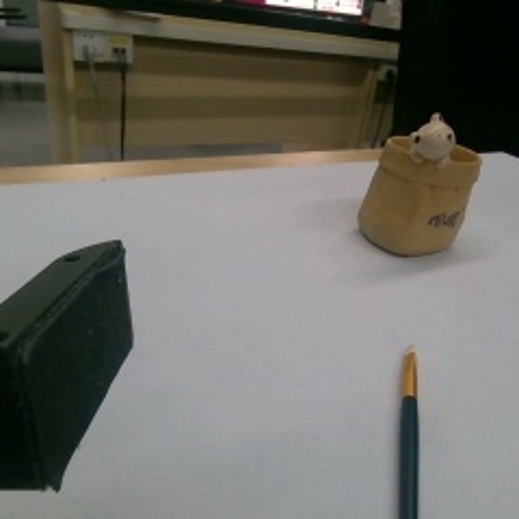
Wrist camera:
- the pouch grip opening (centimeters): 7.5
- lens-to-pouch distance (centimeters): 34.3
